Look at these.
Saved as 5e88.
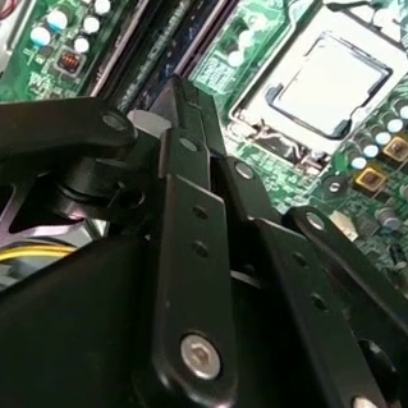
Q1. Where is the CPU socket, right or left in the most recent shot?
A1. Right.

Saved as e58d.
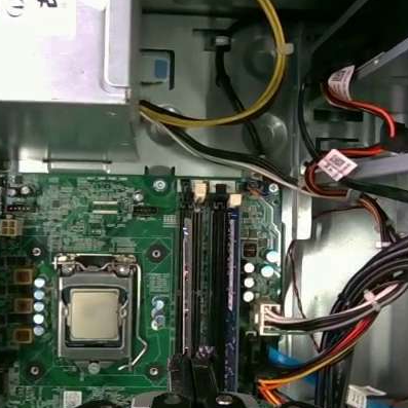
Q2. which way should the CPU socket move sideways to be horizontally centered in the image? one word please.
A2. Right.

